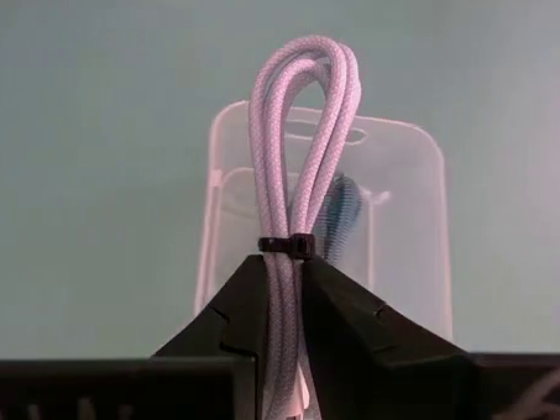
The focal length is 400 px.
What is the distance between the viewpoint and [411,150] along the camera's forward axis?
33.1 centimetres

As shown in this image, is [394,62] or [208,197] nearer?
[208,197]

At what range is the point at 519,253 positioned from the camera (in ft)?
1.079

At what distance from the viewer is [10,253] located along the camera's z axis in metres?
0.252

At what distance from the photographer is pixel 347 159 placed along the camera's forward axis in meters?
0.318

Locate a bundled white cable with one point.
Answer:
(298, 150)

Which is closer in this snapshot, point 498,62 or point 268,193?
point 268,193

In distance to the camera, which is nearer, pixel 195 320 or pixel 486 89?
pixel 195 320

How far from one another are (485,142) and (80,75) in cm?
32.8

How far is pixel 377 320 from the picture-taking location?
0.070 metres

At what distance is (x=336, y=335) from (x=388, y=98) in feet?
0.978

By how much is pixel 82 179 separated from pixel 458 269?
0.940 ft

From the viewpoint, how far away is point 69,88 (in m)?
0.285

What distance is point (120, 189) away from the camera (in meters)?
0.277

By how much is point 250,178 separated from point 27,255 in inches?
6.35

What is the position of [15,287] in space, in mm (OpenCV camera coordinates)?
(-172, 50, 248)

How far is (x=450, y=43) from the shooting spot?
35.7 centimetres

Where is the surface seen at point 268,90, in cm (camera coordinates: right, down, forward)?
(-0.3, -3.3, 11.1)
